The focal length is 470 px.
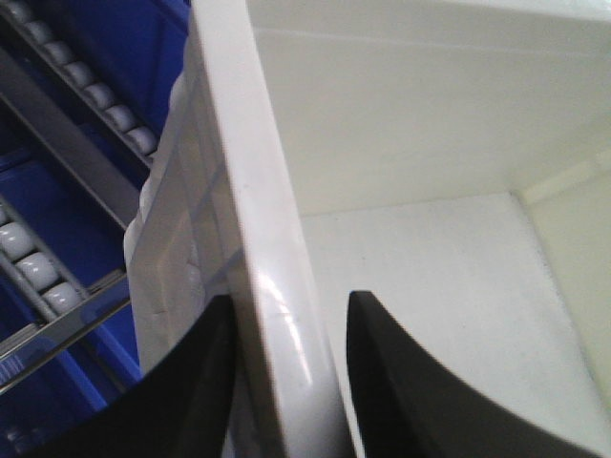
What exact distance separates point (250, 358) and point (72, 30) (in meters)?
0.574

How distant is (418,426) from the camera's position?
6.6 centimetres

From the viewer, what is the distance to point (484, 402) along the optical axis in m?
0.071

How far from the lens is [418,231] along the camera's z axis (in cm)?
38.9

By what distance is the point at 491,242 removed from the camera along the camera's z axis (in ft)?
1.380

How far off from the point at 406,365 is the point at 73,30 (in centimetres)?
58.7

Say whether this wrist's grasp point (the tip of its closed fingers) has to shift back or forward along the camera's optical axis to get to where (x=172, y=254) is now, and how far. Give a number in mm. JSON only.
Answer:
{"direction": "forward", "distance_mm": 84}

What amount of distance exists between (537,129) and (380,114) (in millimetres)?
145

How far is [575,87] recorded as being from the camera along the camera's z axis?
28.0 centimetres

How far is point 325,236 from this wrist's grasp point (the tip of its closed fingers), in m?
0.230

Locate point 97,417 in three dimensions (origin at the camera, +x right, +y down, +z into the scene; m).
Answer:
(-0.028, 0.030, 0.068)

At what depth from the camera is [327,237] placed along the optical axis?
0.350m

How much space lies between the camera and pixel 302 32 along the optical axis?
174mm

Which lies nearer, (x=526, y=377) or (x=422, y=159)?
(x=422, y=159)

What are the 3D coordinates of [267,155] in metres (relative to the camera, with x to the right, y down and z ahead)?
(-0.006, -0.013, 0.113)

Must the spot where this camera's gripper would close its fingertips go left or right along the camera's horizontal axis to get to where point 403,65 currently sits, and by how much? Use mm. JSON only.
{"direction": "right", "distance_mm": 48}

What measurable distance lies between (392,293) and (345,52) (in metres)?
0.214

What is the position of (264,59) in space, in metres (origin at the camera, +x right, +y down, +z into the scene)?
(-0.011, -0.056, 0.179)

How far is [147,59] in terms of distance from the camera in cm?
46.2

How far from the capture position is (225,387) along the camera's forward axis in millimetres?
77

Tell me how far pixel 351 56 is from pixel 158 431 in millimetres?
165

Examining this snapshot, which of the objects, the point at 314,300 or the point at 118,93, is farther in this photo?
the point at 118,93

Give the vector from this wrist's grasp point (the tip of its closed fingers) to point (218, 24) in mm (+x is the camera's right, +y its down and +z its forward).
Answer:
(-21, -81, 10)

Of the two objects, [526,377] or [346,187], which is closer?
[346,187]

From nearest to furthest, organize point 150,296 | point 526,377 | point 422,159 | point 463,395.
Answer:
point 463,395 < point 150,296 < point 422,159 < point 526,377

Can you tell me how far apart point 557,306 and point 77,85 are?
0.550 metres

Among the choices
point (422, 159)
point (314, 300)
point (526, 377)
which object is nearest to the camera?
point (314, 300)
